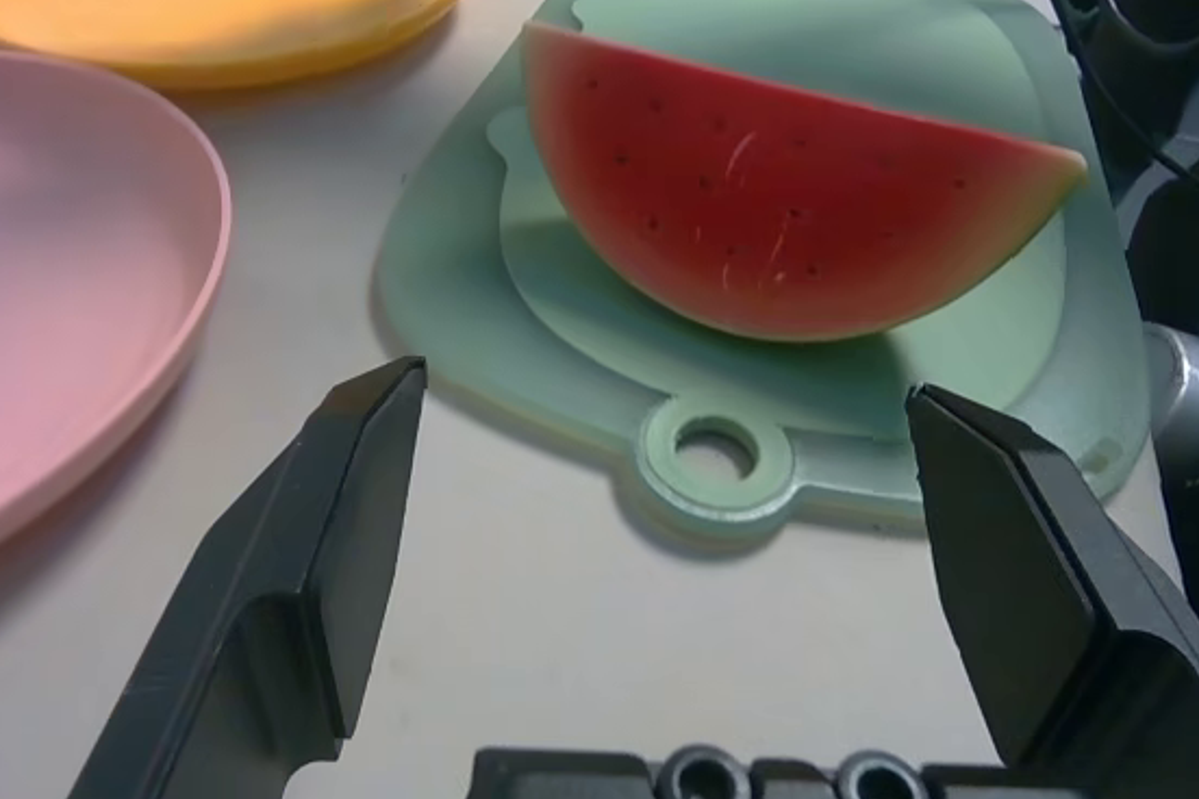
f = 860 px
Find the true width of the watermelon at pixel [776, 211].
about 60 mm

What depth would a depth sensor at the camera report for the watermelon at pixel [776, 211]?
about 204 mm

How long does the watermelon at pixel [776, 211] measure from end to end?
about 116 mm

